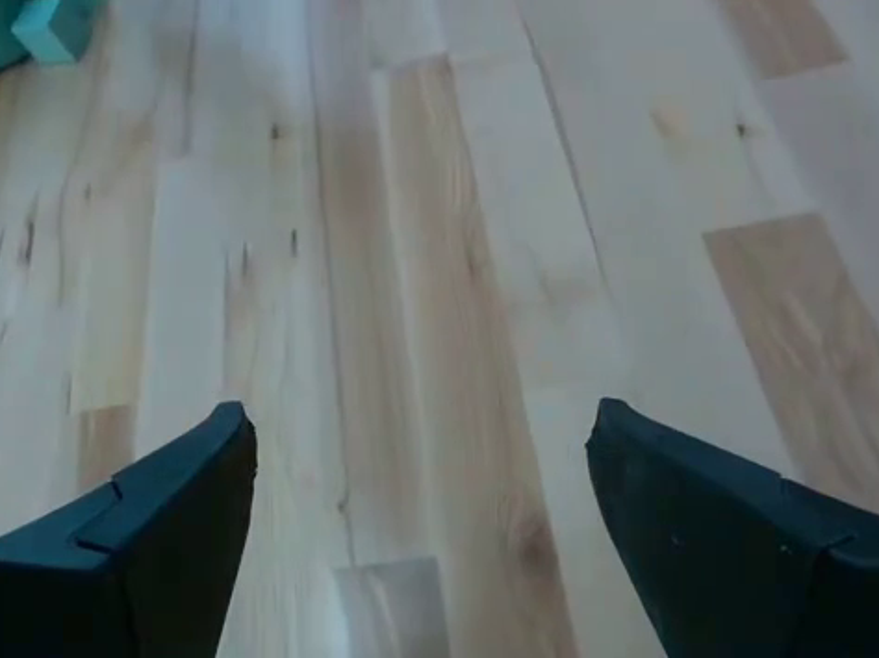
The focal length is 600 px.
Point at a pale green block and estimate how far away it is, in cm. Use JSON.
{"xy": [52, 26], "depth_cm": 39.2}
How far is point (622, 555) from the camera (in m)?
0.095
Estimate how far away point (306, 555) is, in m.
0.235
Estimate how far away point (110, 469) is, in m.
0.270
